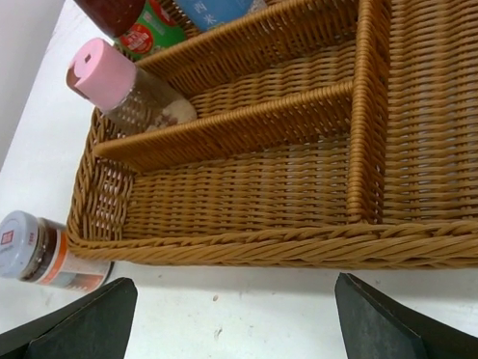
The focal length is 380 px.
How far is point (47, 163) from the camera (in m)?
0.548
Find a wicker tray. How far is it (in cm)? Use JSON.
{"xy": [467, 166], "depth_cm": 21.9}
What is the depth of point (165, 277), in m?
0.347
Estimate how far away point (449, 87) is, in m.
0.239
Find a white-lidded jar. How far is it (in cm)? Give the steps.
Location: (30, 251)
Endpoints: (42, 283), (61, 224)
Size in the image = sqrt((61 - 42)**2 + (283 - 224)**2) = 62 px
Physical size ~ 5.6 cm
Depth = focal length * physical size / size in the image = 380 * 5.6 / 62 = 34.3 cm
